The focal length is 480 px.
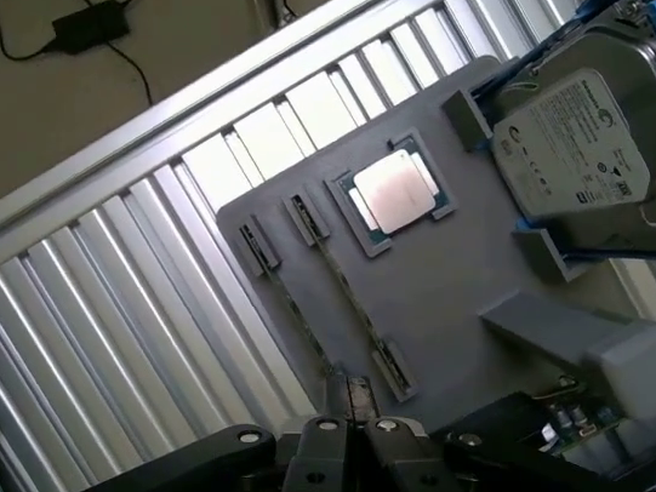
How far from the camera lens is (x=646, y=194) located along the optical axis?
198 mm

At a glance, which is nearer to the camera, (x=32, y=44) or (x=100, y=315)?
(x=100, y=315)

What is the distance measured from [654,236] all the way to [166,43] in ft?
3.97

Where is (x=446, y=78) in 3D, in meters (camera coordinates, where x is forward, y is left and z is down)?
(0.313, -0.076, -0.108)

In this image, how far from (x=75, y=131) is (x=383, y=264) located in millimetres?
1131

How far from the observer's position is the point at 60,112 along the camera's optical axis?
1.17 metres

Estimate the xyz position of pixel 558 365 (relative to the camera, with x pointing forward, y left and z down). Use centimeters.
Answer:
(22.0, -10.5, 5.4)

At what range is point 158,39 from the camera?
117.0 cm

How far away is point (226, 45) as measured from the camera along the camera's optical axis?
3.841 feet

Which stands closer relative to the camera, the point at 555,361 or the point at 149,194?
the point at 555,361

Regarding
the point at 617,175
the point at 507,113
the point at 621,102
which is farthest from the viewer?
the point at 507,113

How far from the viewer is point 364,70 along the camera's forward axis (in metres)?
0.32

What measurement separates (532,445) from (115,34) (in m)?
1.28

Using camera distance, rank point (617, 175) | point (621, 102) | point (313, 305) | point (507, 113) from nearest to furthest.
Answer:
1. point (621, 102)
2. point (617, 175)
3. point (507, 113)
4. point (313, 305)

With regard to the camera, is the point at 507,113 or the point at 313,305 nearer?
the point at 507,113

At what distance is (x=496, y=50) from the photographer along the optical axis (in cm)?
32.0

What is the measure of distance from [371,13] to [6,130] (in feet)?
3.96

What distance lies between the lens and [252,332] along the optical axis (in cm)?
31.8

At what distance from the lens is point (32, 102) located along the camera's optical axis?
1169 millimetres

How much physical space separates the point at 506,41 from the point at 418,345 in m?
0.21

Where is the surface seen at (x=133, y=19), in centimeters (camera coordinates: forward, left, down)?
(117.0, 48.4, -56.4)

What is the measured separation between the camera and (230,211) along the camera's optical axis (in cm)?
31.0

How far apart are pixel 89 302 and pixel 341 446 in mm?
273
